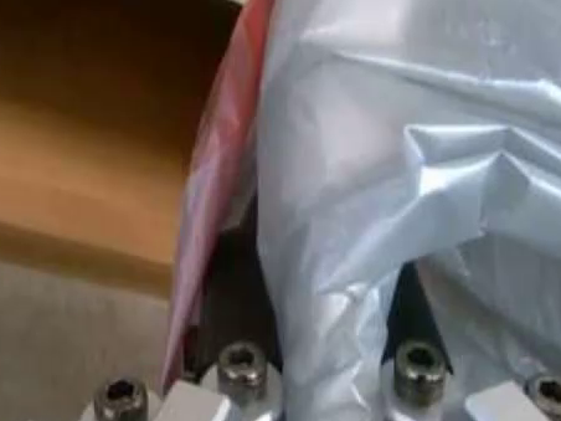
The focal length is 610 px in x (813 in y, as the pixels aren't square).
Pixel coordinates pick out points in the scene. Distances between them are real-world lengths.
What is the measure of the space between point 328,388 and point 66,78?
0.448 meters

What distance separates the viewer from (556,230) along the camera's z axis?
0.127m

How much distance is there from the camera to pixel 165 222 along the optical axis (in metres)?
0.489

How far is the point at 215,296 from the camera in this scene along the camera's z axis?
11.9cm

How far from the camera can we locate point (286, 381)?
104 millimetres

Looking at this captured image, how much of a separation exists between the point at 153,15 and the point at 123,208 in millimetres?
165

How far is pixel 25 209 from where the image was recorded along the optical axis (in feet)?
1.424

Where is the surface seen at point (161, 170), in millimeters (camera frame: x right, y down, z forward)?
(-100, -25, 506)

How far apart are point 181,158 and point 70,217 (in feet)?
0.363

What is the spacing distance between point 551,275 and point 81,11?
1.571ft

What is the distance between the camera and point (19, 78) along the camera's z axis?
471 millimetres

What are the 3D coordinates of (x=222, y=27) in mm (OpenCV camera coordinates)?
(-59, -137, 610)

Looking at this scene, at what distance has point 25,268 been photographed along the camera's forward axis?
0.487 meters

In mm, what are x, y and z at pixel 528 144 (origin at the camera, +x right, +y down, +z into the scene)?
(47, -9, 119)

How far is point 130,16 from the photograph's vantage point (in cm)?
55.5

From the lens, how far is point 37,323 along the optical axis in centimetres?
47.6
